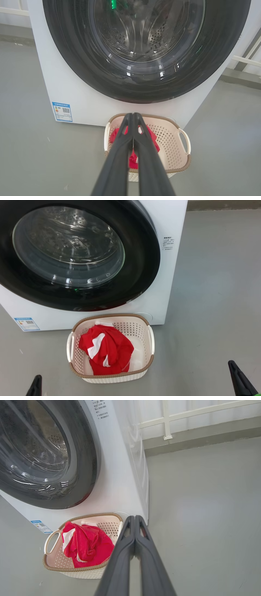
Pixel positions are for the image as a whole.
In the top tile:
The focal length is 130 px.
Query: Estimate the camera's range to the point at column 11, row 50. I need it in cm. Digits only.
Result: 99.5
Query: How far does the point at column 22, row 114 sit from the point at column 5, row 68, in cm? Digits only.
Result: 45.7
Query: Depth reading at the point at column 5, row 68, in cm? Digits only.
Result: 82.4
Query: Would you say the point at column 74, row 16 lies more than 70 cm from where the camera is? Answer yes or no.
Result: no
